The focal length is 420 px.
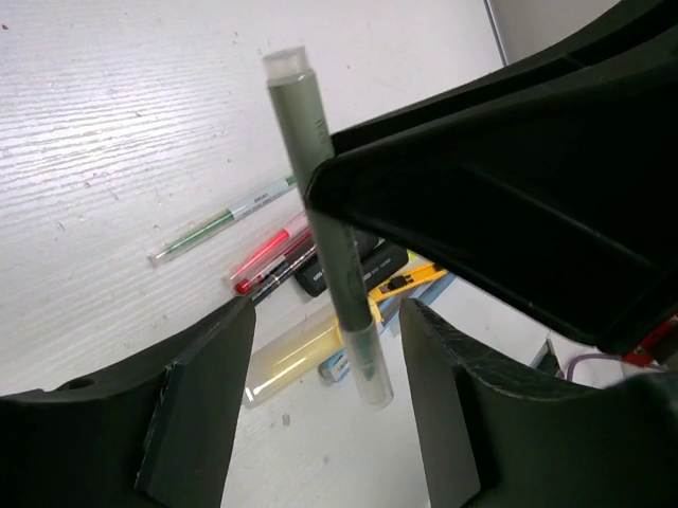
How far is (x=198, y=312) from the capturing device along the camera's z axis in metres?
0.24

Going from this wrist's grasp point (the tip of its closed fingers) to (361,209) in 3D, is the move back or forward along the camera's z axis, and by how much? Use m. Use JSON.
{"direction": "back", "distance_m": 0.046}

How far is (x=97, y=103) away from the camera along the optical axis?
0.719ft

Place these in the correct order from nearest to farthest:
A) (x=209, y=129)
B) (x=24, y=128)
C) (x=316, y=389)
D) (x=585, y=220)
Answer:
(x=585, y=220) < (x=24, y=128) < (x=209, y=129) < (x=316, y=389)

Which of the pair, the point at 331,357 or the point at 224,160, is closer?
the point at 224,160

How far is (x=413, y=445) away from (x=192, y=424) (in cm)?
30.4

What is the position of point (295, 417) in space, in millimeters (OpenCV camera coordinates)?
(-32, 106, 278)

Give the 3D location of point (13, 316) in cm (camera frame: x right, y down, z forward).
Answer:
(-15.0, 2.6, 18.8)

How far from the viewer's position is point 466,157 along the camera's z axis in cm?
9.4

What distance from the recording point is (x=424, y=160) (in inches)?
3.79

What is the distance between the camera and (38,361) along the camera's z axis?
19.2 centimetres

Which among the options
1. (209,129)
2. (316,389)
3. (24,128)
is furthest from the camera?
(316,389)

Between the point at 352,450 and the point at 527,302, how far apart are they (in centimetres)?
24.5

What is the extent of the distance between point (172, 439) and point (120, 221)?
175 mm

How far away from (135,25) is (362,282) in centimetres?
21.9

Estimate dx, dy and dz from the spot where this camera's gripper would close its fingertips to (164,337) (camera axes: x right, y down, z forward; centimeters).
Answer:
(-9.3, 2.7, 8.0)

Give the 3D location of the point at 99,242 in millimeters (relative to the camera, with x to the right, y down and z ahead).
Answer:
(-126, -9, 213)

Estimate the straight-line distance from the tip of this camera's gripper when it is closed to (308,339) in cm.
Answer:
13.8

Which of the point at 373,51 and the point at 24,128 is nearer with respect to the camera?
the point at 24,128

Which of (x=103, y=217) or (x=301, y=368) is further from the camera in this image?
(x=301, y=368)

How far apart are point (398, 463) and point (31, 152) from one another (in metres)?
0.33

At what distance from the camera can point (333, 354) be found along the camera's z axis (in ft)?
0.95

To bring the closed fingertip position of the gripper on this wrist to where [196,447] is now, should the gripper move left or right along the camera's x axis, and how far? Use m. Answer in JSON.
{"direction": "left", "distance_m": 0.026}

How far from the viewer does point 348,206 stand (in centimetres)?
10.4

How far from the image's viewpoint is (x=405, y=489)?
0.34 m

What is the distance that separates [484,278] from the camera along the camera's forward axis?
0.345 feet

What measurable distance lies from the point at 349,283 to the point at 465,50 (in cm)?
45.3
